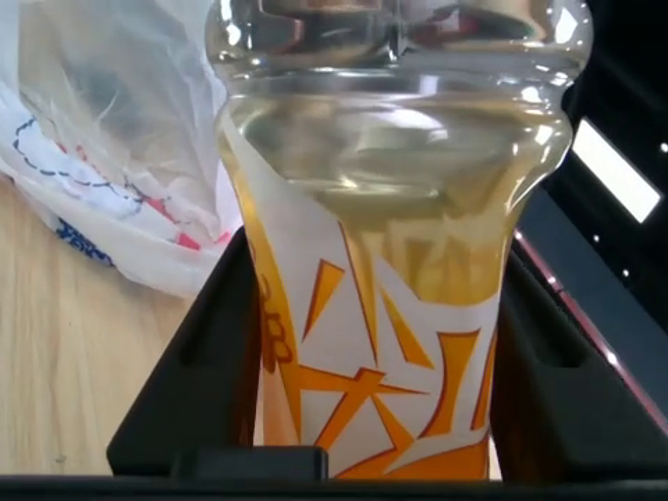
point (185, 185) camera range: 0.486 metres.
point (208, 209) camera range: 0.467 metres.
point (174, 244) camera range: 0.304 metres.
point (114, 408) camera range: 0.252 metres.
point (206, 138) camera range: 0.467 metres.
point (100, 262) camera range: 0.314 metres.
